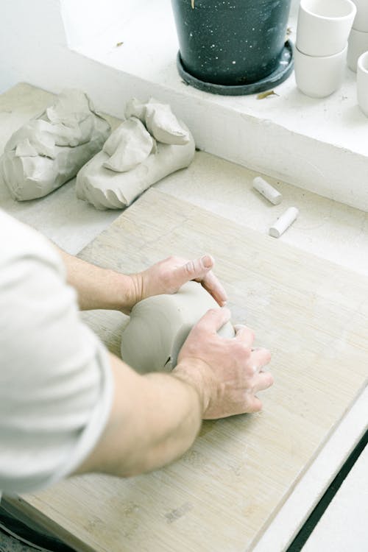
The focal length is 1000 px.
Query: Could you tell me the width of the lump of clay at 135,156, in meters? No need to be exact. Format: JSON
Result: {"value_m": 0.11}
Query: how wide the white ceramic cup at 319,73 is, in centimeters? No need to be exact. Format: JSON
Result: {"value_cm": 8}
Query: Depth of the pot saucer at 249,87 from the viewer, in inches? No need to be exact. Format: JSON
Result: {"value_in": 66}
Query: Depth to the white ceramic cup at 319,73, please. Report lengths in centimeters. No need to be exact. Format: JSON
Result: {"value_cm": 162}
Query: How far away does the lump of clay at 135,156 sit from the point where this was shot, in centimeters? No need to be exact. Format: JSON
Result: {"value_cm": 160}
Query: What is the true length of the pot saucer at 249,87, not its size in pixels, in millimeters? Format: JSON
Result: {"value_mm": 177}
